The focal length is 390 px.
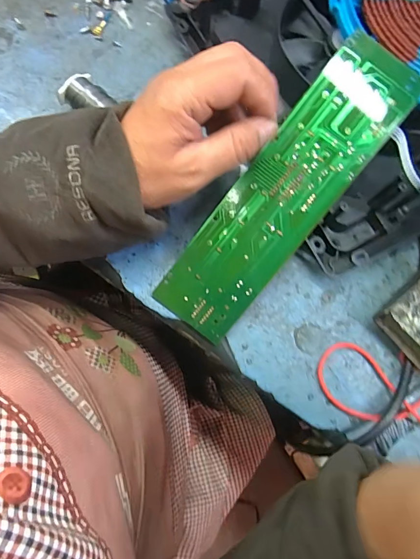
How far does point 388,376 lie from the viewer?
0.332 m

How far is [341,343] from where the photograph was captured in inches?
13.20

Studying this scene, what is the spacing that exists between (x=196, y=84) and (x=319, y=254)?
6.73 inches

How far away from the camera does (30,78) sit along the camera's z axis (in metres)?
0.370

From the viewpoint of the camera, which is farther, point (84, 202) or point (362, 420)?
point (362, 420)

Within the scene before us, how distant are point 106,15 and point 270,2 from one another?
0.564 feet

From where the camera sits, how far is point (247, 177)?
30.7 centimetres

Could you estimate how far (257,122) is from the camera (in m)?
0.256

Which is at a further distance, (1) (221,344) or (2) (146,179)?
(1) (221,344)

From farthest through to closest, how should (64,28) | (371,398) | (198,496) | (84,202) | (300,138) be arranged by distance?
(198,496) → (64,28) → (371,398) → (300,138) → (84,202)

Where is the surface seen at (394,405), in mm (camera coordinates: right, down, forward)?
(146, 100, 318)

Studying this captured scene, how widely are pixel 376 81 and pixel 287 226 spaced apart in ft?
0.408

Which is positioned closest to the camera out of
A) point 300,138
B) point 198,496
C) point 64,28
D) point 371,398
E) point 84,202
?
point 84,202

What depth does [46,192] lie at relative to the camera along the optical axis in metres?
0.253

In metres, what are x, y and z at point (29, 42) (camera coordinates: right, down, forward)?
(-0.182, -0.240, 0.379)

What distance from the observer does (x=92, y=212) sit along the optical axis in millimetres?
255

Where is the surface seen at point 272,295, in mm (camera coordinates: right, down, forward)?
(54, 14, 342)

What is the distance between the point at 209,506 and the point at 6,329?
36.8cm

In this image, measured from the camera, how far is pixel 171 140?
24.0 cm

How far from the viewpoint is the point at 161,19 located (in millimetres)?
396

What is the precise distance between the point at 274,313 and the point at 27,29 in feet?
1.230

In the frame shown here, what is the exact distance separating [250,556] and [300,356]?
145mm
